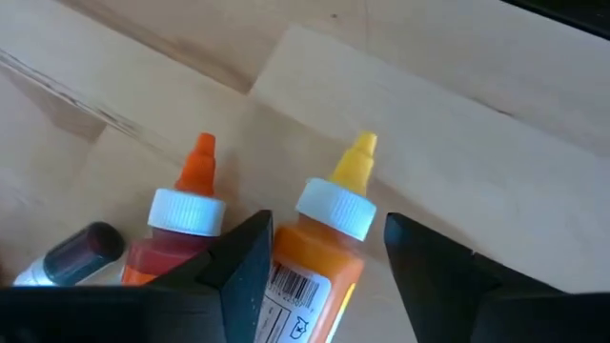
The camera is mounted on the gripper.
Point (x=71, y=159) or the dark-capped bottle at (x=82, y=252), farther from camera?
Point (x=71, y=159), I'd say.
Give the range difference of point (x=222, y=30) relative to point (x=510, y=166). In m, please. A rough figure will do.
0.03 m, approximately.
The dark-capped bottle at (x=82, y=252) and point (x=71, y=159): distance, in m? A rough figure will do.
Roughly 0.05 m.
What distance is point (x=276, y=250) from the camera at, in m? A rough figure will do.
It's roughly 0.11 m from the lens.
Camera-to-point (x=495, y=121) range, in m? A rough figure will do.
It's 0.13 m away.
